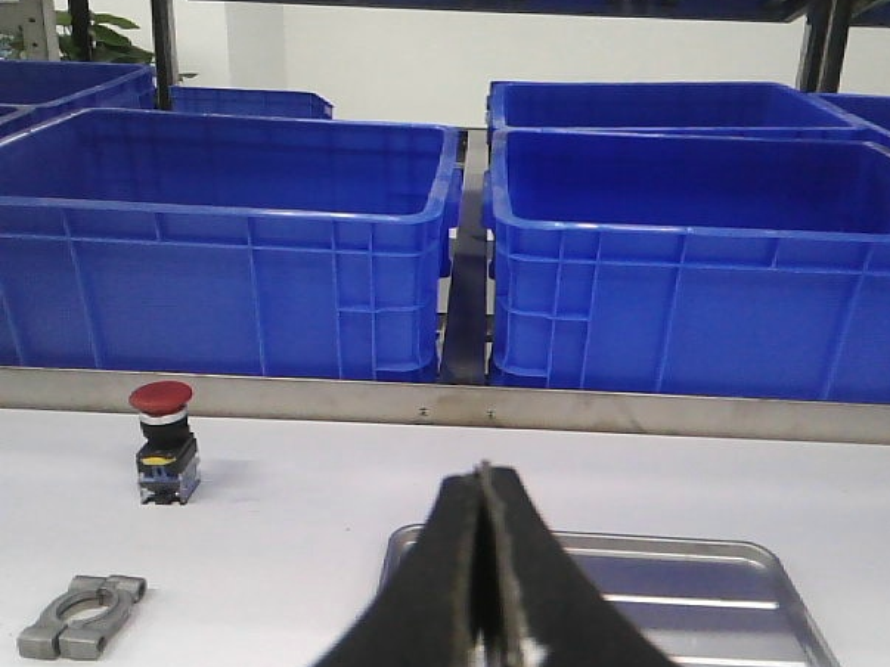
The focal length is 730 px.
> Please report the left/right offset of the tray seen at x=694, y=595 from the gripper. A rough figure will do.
Right by 124 mm.
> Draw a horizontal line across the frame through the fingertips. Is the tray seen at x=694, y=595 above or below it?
Below.
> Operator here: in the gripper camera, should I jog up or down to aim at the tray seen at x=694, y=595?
Down.
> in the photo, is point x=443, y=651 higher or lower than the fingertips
Lower.
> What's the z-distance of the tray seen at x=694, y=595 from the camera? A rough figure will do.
415 mm.
